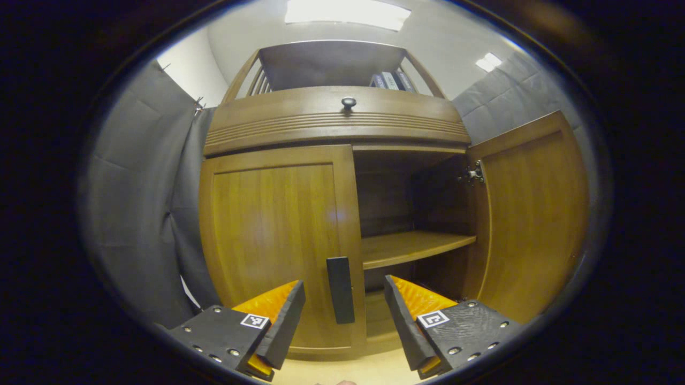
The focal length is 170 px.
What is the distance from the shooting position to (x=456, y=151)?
33.2 centimetres

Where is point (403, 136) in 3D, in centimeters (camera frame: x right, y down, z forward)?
(12.2, -13.2, 30.8)

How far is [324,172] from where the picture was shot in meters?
0.279

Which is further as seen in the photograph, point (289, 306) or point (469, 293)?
point (469, 293)

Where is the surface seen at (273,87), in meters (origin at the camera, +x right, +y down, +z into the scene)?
(-0.358, -0.630, 0.669)

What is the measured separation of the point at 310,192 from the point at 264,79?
759 millimetres

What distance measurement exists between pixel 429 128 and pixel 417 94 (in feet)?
0.427

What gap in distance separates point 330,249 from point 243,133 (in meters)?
0.292

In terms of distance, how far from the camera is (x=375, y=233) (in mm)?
626

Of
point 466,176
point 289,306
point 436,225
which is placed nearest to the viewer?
point 289,306

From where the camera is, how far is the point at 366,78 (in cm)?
58.5

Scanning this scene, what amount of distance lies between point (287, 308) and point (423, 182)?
0.597m

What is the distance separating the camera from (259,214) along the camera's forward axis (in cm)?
25.5

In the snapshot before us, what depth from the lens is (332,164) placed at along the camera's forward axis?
0.283 meters

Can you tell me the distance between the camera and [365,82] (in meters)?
0.614

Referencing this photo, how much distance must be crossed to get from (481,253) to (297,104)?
56.1 cm

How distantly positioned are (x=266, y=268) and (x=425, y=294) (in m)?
0.249

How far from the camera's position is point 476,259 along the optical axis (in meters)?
0.297

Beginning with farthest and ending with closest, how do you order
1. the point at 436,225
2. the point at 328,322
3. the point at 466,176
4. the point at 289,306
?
1. the point at 436,225
2. the point at 466,176
3. the point at 328,322
4. the point at 289,306

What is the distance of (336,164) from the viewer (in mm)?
284

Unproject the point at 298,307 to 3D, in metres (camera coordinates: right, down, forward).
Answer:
(-0.039, 0.113, 0.117)

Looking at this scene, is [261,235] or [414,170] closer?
[261,235]

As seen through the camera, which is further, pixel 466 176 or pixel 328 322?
pixel 466 176
